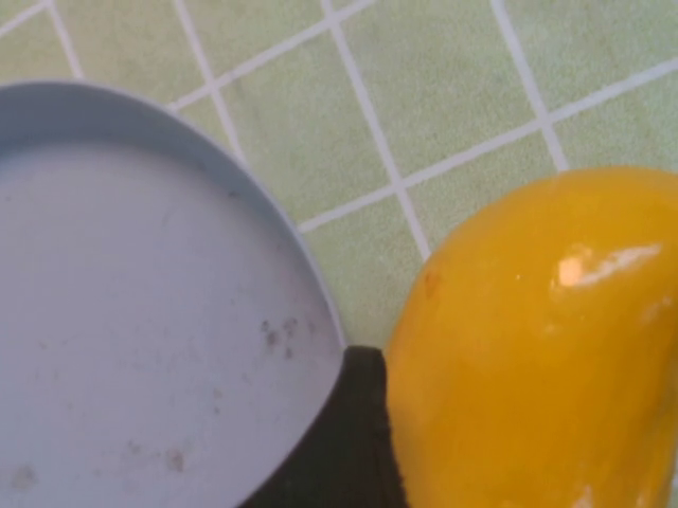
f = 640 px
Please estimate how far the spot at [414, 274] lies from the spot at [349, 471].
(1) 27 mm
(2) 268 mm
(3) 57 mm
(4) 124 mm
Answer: 4
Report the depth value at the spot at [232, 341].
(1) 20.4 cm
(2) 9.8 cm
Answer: 1
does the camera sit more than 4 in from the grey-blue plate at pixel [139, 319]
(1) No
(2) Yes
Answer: 2
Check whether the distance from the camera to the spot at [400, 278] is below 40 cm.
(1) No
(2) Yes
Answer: 2
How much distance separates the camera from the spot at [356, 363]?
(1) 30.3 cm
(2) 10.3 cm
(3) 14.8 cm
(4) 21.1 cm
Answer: 2
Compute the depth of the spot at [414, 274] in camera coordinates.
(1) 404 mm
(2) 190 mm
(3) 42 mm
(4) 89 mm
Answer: 2
